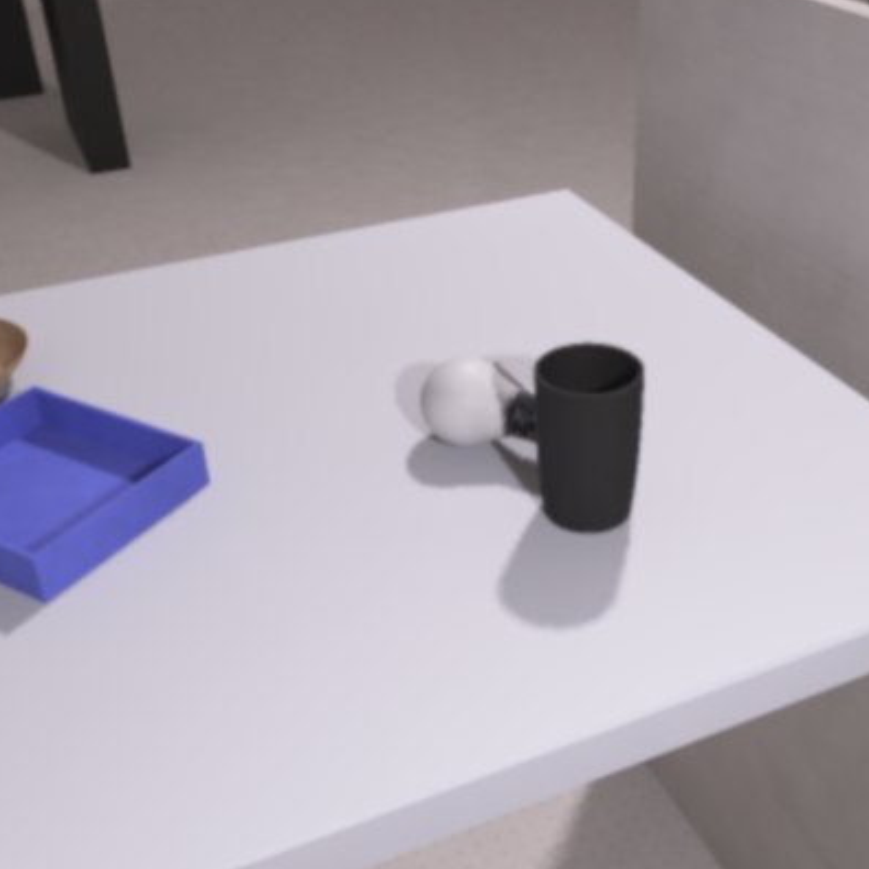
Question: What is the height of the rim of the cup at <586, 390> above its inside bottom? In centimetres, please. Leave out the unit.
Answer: 7.2

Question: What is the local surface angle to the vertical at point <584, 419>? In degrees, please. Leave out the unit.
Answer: 0

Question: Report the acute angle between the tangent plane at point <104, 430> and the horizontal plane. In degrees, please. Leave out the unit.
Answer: 90

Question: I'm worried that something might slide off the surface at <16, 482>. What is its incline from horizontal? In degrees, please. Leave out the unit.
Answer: 0

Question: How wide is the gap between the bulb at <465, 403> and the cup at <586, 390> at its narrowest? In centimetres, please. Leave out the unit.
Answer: 1.1

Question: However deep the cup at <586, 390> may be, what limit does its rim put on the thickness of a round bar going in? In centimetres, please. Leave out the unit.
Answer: 4.7

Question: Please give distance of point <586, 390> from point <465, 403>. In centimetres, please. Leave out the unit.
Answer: 6.8

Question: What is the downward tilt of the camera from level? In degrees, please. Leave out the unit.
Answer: 32

